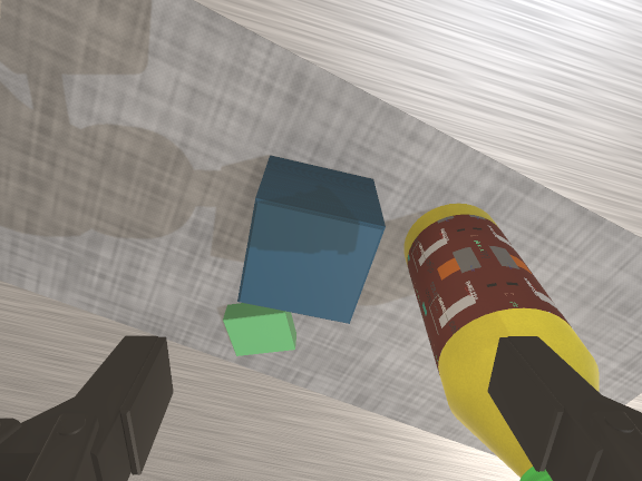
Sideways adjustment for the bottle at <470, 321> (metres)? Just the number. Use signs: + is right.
0.06
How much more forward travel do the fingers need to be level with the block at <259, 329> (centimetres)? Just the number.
16
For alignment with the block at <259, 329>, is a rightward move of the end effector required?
no
